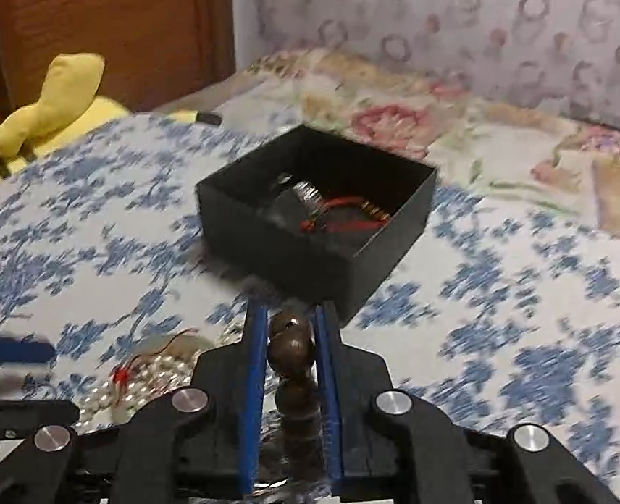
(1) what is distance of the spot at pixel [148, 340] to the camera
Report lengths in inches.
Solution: 9.6in
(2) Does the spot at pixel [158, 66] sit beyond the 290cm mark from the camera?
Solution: No
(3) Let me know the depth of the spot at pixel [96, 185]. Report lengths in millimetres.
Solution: 402mm
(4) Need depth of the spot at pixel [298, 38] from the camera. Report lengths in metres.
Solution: 2.173m
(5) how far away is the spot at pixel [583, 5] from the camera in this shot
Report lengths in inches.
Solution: 57.7in
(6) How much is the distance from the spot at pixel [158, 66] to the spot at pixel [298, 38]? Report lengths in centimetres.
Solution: 122.9cm
